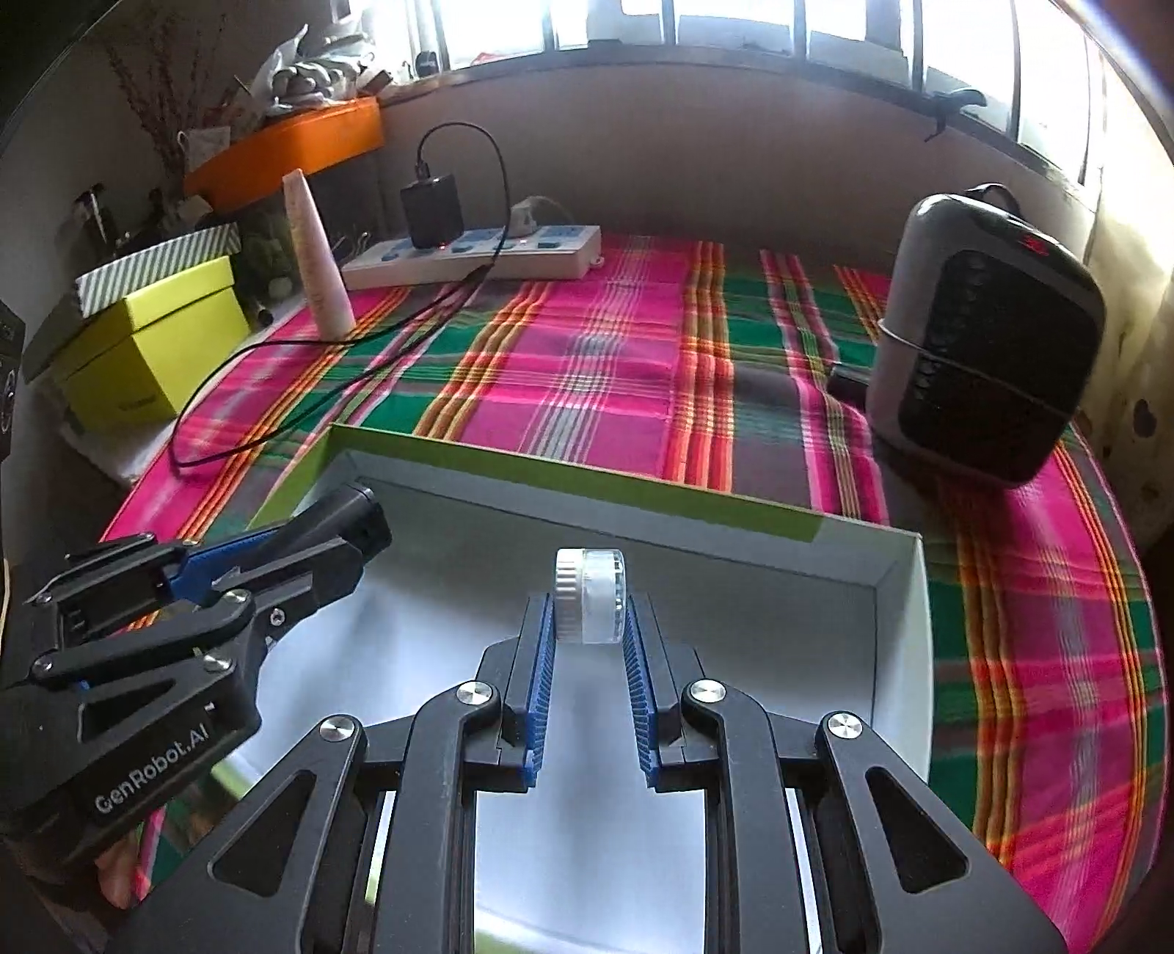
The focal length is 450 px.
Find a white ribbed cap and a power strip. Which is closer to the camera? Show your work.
White ribbed cap: pixel (588, 577), depth ≈ 11.4 cm
Power strip: pixel (556, 249), depth ≈ 32.2 cm
Depths: 11.4 < 32.2
Closer to the camera: white ribbed cap
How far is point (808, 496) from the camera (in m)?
0.180
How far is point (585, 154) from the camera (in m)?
0.402
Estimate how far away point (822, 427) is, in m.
0.206
